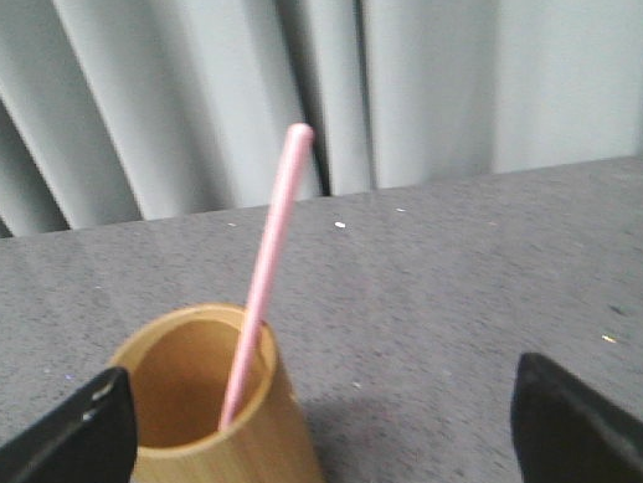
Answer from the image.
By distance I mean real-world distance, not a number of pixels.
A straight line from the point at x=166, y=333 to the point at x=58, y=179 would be 400 millimeters long.
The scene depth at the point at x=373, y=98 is 543 millimeters.
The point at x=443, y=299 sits 456 millimeters from the camera.
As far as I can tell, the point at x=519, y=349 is 406 millimeters from the camera.
